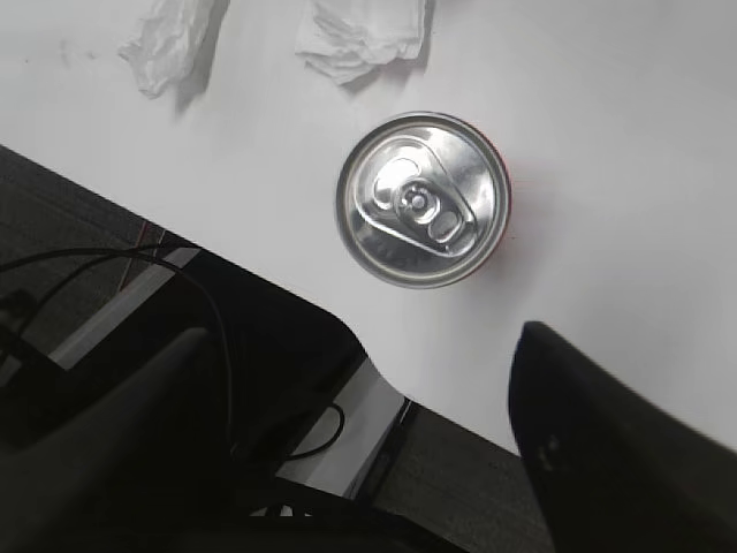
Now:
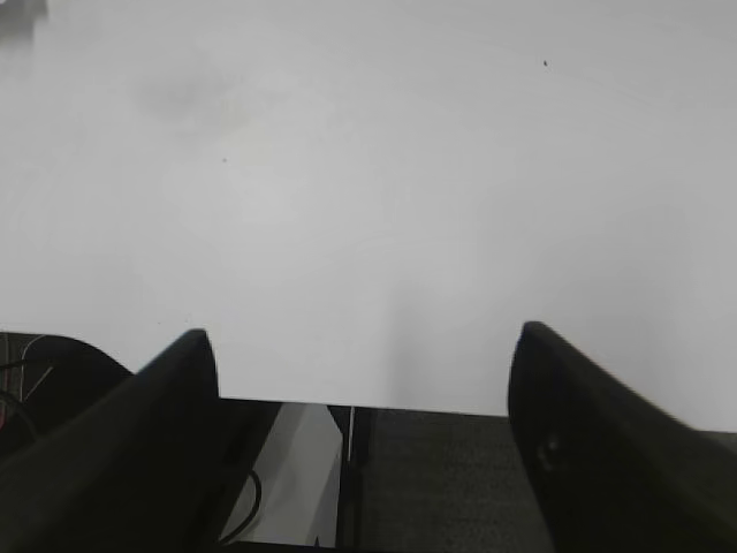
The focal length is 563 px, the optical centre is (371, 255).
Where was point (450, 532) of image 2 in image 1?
[455, 512]
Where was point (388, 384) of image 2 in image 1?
hidden
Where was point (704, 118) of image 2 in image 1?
out of view
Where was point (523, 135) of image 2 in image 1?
out of view
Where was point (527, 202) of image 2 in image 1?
out of view
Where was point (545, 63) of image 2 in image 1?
out of view
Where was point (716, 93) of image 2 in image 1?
out of view
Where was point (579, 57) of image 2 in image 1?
out of view
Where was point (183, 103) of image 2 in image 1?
hidden
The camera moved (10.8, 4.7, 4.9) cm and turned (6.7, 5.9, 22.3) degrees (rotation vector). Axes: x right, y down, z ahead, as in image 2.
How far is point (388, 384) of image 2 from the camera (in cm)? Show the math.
In image 1: hidden, so can't triangulate
Estimated depth ≈ 26.6 cm
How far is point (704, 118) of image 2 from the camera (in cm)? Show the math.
In image 1: out of view, so can't triangulate
Estimated depth ≈ 24.9 cm
